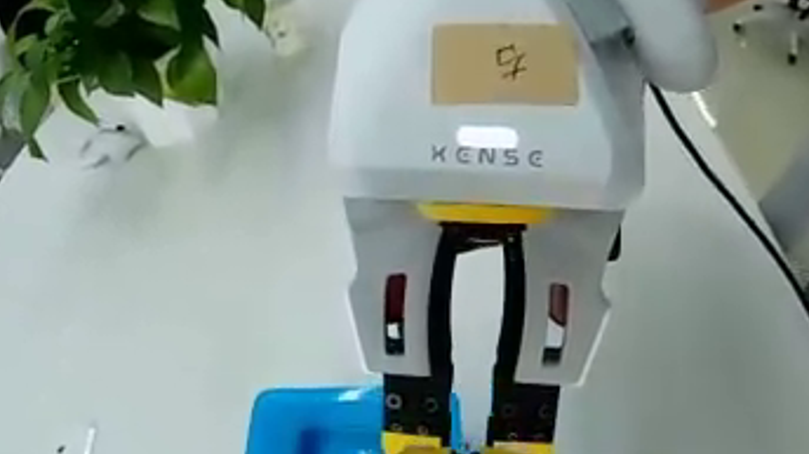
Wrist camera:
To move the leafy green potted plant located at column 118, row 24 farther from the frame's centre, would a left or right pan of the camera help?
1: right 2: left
1

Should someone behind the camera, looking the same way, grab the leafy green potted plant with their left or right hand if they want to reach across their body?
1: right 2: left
1

